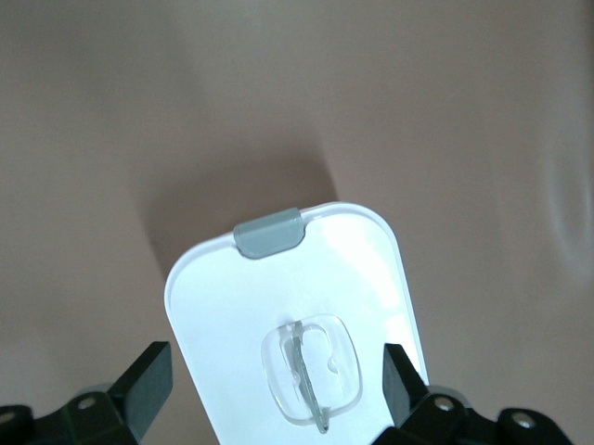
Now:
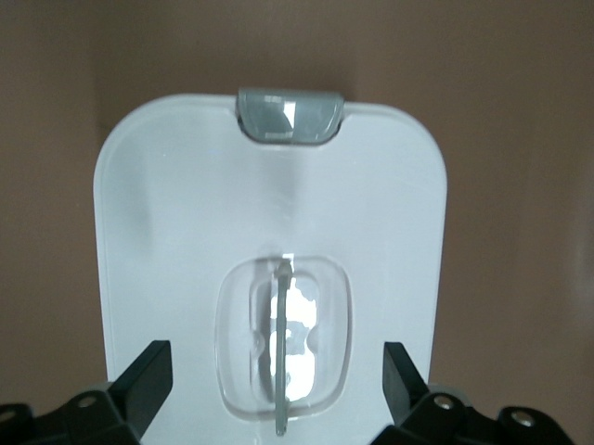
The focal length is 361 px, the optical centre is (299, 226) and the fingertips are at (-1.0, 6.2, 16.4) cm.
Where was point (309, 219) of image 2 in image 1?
[304, 293]
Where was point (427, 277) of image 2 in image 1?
[399, 303]
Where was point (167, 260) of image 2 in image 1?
[223, 344]
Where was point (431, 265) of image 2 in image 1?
[399, 294]
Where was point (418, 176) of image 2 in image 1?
[371, 243]
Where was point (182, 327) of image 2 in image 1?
[244, 379]
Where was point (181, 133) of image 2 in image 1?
[208, 269]
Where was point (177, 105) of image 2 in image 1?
[200, 253]
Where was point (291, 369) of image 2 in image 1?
[323, 387]
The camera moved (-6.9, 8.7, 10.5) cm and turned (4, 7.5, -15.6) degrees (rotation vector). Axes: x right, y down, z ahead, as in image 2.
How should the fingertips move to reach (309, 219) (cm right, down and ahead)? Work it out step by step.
In image 1: (304, 293)
Lens distortion: small
Corrected for the turn = (304, 293) rotated by (-4, -7.5, 15.6) degrees = (235, 312)
Shift in y = 312 − 219 = 93 px
Pixels from centre = 312 − 226 = 86 px
Depth = (focal length × move down − pixels from centre × move ahead) ÷ shift = (361 × 8.7 − 86 × 10.5) ÷ 93 = (3140.7 − 903) ÷ 93 = 2237.7 ÷ 93 = 24.1 cm
Right of the camera = (x − centre x) × depth ÷ focal length = (309 − 299) × 24.1 ÷ 361 = 0.7 cm
Down from the camera = (y − centre y) × depth ÷ focal length = (219 − 226) × 24.1 ÷ 361 = -0.5 cm
From the fingertips = (right, down, depth) − fingertips = (0.7, -0.5, 24.1) − (-1.0, 6.2, 16.4) = (1.7, -6.7, 7.7) cm
If I closed now, would that point be between the fingertips? no
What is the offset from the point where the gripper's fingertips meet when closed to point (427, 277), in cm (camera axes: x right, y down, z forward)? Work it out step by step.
In image 1: (399, 303)
Lens distortion: small
Corrected for the turn = (399, 303) rotated by (-4, -7.5, 15.6) degrees = (324, 345)
Shift in x = 324 − 427 = -103 px
Pixels from centre = 324 − 299 = 25 px
Depth = (focal length × move right − pixels from centre × move ahead) ÷ shift = (361 × (-6.9) − 25 × 10.5) ÷ (-103) = (-2490.9 − 262.5) ÷ (-103) = -2753.4 ÷ (-103) = 26.7 cm
Right of the camera = (x − centre x) × depth ÷ focal length = (427 − 299) × 26.7 ÷ 361 = 9.5 cm
Down from the camera = (y − centre y) × depth ÷ focal length = (277 − 226) × 26.7 ÷ 361 = 3.8 cm
From the fingertips = (right, down, depth) − fingertips = (9.5, 3.8, 26.7) − (-1.0, 6.2, 16.4) = (10.5, -2.4, 10.3) cm
If I closed now, would that point be between the fingertips? no
